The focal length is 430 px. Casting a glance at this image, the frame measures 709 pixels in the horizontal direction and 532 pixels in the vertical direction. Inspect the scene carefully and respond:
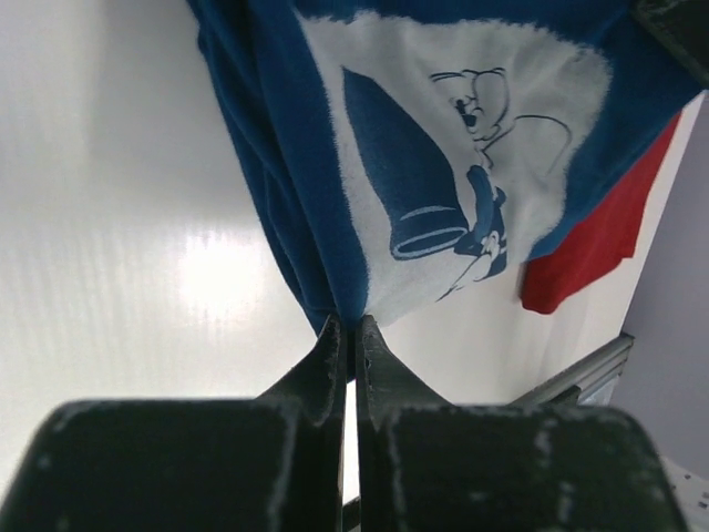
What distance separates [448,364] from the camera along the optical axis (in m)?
0.386

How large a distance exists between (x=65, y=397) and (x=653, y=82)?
11.55 inches

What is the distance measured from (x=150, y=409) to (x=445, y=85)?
0.187 m

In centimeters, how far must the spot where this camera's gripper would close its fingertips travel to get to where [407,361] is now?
20.5

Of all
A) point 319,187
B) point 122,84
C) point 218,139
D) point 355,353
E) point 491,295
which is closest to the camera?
point 355,353

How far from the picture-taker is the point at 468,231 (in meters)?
0.182

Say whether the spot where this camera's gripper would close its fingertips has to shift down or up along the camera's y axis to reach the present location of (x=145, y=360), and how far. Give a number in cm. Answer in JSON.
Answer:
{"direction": "down", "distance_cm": 2.6}

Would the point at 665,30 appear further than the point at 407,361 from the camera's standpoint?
No

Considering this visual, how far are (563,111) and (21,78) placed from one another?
22.0 centimetres

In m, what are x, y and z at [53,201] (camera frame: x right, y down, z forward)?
(-0.113, -0.025, 0.160)

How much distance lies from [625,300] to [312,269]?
26.83 inches

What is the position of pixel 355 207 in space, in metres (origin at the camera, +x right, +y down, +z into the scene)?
(-0.001, -0.020, 0.143)

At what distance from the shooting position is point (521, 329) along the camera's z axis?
18.06 inches

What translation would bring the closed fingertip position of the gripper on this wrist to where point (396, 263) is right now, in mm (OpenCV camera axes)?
(15, -20, 8)

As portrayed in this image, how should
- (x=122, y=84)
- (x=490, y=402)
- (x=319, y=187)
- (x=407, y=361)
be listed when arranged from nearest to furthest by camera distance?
(x=319, y=187) → (x=122, y=84) → (x=407, y=361) → (x=490, y=402)

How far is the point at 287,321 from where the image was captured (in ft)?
0.825

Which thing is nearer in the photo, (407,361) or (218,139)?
(218,139)

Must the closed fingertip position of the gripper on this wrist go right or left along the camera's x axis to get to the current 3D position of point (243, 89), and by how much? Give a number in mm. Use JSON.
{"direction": "left", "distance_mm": 35}

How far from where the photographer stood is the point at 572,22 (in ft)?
0.600

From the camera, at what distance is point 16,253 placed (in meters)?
0.158

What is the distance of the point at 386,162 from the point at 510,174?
86mm

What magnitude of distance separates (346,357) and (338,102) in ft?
0.276

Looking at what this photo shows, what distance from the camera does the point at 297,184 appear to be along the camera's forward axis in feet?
0.444

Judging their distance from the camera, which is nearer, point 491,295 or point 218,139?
point 218,139

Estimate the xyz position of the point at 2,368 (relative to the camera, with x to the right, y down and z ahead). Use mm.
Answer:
(-139, 39, 168)

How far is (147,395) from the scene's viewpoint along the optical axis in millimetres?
211

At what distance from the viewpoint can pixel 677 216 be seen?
2.224ft
